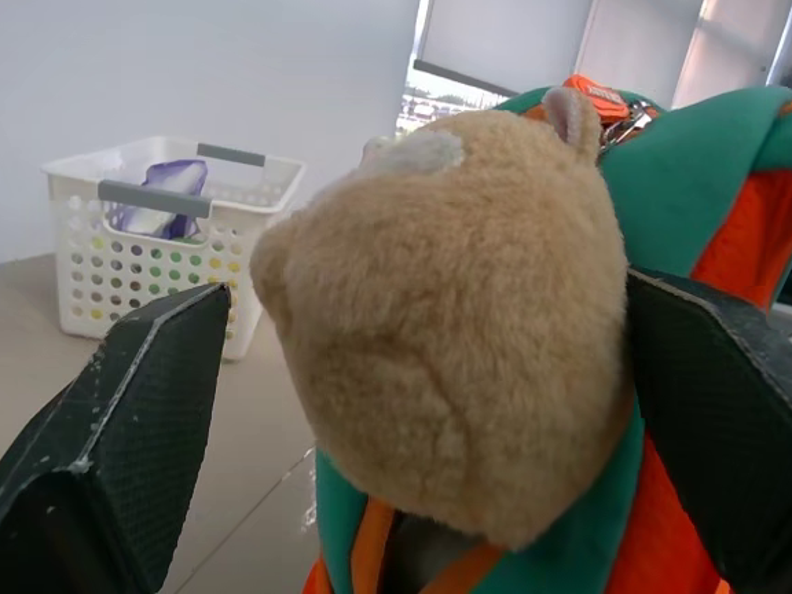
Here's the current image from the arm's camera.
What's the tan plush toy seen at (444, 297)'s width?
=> Best guess: 5.6 cm.
